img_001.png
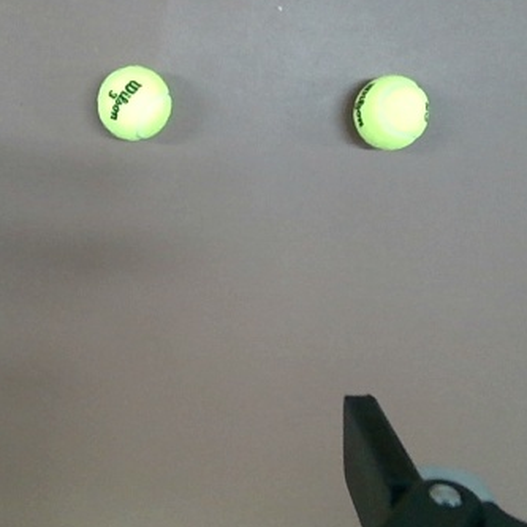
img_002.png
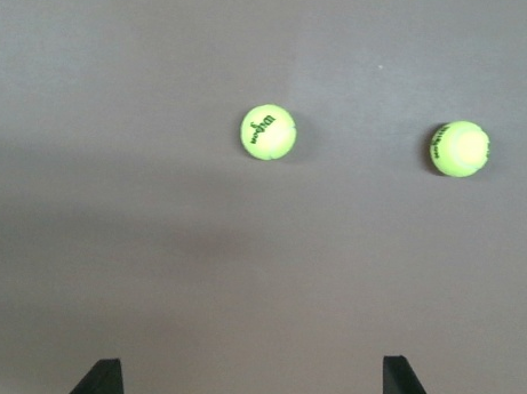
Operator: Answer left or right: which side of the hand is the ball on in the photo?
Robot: Right.
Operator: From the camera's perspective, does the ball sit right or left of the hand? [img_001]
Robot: Left.
